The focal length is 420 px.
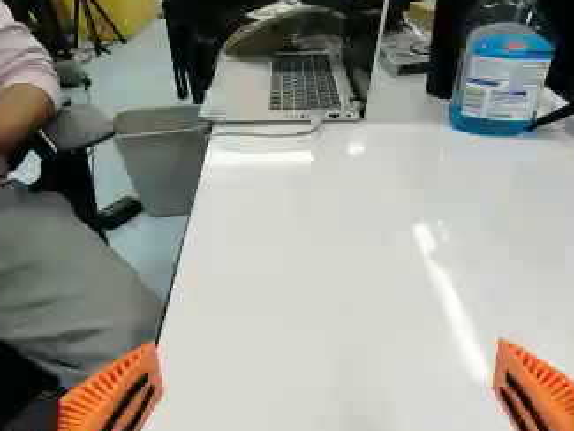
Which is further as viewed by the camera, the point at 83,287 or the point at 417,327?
the point at 83,287

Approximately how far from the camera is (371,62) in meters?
0.56

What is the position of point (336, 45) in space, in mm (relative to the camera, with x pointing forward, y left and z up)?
(812, -92, 311)

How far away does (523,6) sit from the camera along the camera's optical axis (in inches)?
18.70

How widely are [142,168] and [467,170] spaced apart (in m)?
1.41

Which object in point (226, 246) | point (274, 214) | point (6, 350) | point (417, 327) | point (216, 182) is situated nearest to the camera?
point (417, 327)

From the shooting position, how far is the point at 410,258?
1.126 ft

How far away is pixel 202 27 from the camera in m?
1.49

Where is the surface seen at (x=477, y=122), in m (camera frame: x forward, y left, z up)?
(0.543, -0.247, 0.119)

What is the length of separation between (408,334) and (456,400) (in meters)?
0.05

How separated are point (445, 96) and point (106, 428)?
655mm

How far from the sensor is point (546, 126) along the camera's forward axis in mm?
565

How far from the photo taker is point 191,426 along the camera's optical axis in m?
0.23

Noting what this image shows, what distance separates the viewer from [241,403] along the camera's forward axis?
0.788ft

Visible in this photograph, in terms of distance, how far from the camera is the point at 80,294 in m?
0.60

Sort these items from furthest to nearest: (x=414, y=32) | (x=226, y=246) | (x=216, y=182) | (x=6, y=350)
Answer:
1. (x=414, y=32)
2. (x=6, y=350)
3. (x=216, y=182)
4. (x=226, y=246)

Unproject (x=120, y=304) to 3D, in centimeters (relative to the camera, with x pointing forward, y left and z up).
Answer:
(58.7, 22.5, -12.4)

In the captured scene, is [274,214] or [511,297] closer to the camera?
[511,297]

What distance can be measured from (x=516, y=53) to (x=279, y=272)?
1.285 ft

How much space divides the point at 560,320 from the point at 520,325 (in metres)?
0.03

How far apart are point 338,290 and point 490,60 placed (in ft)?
1.20

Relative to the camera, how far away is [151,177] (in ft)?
5.51
